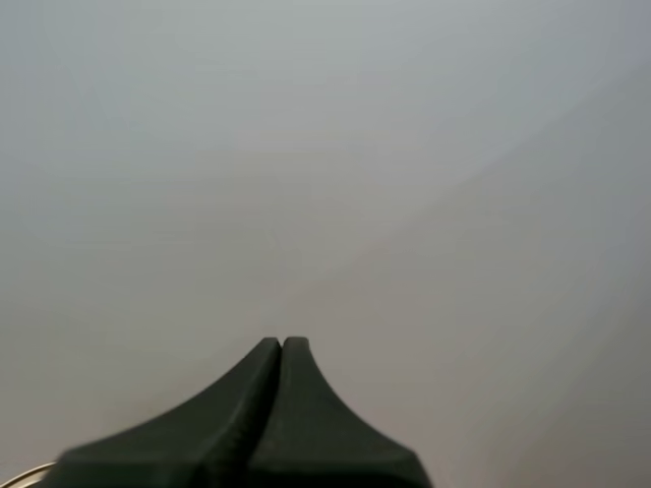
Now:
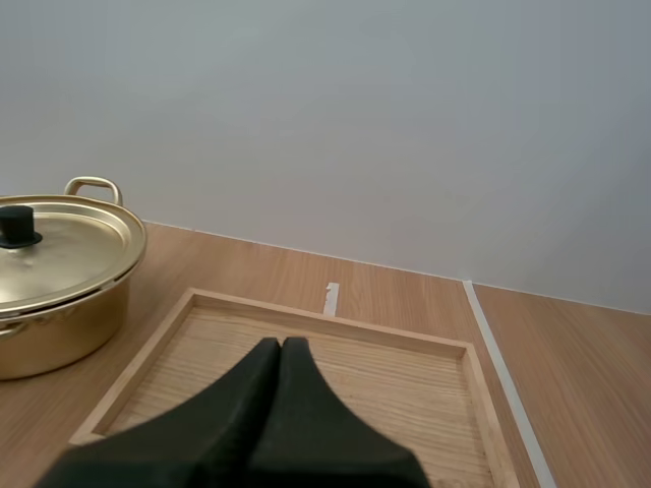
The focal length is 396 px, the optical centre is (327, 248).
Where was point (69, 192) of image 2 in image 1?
out of view
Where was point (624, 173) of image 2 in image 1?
[572, 395]
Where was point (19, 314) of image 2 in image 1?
out of view
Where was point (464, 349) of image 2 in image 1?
out of view
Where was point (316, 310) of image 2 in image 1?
out of view
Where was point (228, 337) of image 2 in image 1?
out of view
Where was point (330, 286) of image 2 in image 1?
out of view
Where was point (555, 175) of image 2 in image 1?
[511, 405]
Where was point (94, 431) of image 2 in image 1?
out of view
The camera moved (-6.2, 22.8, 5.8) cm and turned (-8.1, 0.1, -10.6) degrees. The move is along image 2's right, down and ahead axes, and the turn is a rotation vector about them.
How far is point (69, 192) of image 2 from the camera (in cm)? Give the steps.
In image 1: out of view, so can't triangulate
Depth ≈ 36.5 cm
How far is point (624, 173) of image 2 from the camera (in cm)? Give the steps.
In image 1: (572, 395)
Lens distortion: small
Corrected for the turn = (572, 395) rotated by (8.1, -0.1, 10.6) degrees = (535, 374)
Disparity in y = 374 - 173 = 201 px
Pixels from centre = 374 - 248 = 126 px
Depth = (focal length × move down - pixels from centre × move ahead) / disparity = (396 × 22.8 - 126 × 5.8) / 201 = (9028.8 - 730.8) / 201 = 8298 / 201 = 41.3 cm
